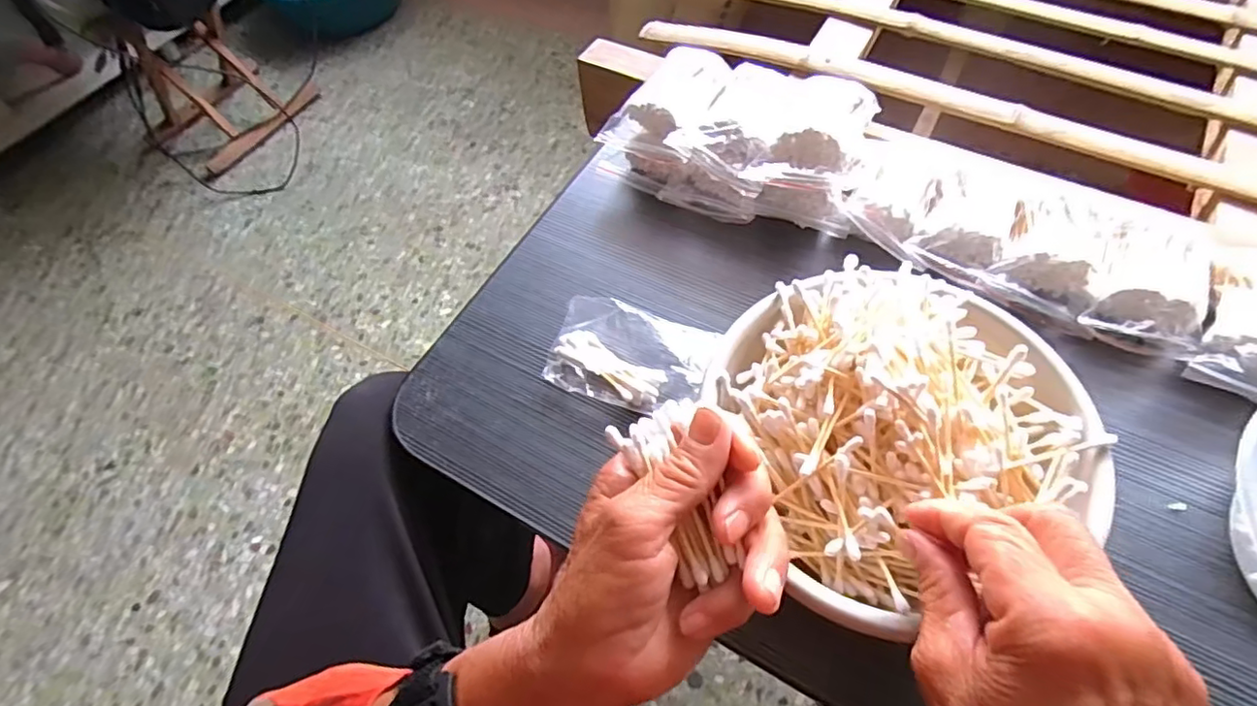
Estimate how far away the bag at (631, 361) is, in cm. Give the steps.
Edges: (558, 330), (703, 381)
Actual size ≈ 10.0 cm
Apparent size = √((703 - 558)² + (381 - 330)²) = 154 px
Focal length ≈ 600 px
Distance from the camera = focal length · actual size / apparent size = 600 · 10.0 / 154 = 39.0 cm
